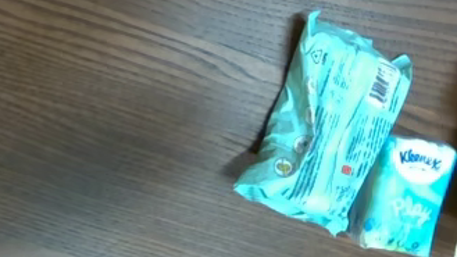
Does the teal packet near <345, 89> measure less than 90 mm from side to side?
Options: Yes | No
Yes

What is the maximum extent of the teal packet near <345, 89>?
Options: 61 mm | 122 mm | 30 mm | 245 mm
122 mm

